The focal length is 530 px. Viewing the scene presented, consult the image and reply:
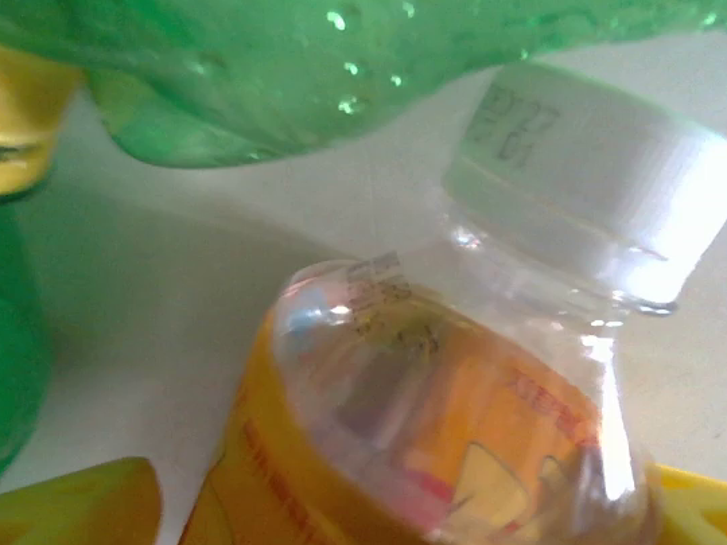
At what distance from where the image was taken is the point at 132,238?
0.328 ft

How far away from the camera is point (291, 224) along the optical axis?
97mm

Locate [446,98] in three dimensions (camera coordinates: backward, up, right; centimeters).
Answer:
(-8.6, 2.8, 1.3)

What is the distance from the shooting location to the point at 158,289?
0.104 meters

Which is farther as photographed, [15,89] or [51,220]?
[51,220]

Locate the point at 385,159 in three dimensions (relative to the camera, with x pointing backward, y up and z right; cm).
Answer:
(-9.1, 1.9, 0.4)

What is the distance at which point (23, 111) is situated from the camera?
2.21 inches

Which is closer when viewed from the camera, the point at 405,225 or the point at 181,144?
the point at 181,144

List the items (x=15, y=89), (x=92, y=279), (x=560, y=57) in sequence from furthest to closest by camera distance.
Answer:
1. (x=92, y=279)
2. (x=560, y=57)
3. (x=15, y=89)

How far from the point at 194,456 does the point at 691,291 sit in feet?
0.359

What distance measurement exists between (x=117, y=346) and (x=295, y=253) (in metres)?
0.045

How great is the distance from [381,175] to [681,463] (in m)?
0.090

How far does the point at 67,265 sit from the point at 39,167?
0.141ft

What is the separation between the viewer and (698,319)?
99mm

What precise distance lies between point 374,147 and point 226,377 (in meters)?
0.057

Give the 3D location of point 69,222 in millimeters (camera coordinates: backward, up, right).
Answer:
(-99, 9, -56)

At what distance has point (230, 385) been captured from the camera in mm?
112

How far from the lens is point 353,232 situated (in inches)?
3.80

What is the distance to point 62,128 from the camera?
3.66 inches

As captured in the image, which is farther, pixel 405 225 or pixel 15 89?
pixel 405 225

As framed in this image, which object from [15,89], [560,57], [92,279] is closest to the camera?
[15,89]

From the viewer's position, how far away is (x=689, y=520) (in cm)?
6.6

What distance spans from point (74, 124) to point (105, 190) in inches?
0.48
